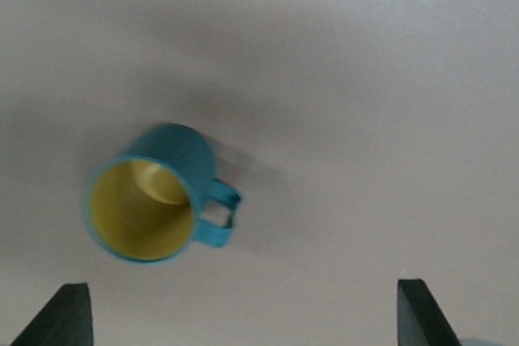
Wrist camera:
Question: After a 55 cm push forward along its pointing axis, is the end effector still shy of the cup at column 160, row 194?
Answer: No.

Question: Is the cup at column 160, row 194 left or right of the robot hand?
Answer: left

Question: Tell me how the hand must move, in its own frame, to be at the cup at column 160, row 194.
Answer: Left 9.0 cm; down 5.6 cm; forward 28.9 cm.

